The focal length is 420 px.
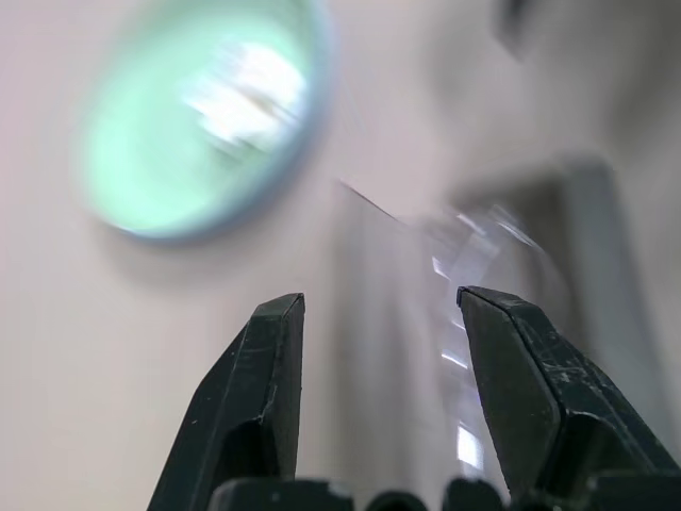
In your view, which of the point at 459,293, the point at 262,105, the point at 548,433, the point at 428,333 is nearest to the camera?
the point at 548,433

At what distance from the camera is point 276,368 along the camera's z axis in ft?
0.227

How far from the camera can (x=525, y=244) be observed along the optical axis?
171 millimetres

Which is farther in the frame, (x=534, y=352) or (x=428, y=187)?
(x=428, y=187)

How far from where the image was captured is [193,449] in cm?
5.9

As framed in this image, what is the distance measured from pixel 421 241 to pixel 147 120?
0.220 meters

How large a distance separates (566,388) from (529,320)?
0.016 metres

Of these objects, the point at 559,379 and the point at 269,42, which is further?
the point at 269,42

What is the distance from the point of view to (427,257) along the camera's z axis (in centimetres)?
19.3

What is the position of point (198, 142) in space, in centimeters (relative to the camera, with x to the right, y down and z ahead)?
(-9.2, -7.5, 27.0)

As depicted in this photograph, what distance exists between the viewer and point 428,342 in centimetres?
18.5

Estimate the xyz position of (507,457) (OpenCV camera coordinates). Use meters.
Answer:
(0.031, 0.037, 0.077)

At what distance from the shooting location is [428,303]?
18.8cm

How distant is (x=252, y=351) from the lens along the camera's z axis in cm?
7.3

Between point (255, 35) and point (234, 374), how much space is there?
10.07 inches

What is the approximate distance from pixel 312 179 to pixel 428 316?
0.315 feet

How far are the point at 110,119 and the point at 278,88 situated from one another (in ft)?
0.475

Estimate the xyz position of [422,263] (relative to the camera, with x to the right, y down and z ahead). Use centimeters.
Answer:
(3.8, 0.3, 19.3)

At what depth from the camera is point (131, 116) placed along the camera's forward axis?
11.85 inches

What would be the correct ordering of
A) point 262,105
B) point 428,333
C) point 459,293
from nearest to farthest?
1. point 459,293
2. point 428,333
3. point 262,105

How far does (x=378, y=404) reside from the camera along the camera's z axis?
7.38 inches

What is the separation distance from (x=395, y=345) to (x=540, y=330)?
119mm

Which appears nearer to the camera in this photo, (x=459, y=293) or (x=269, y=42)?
(x=459, y=293)
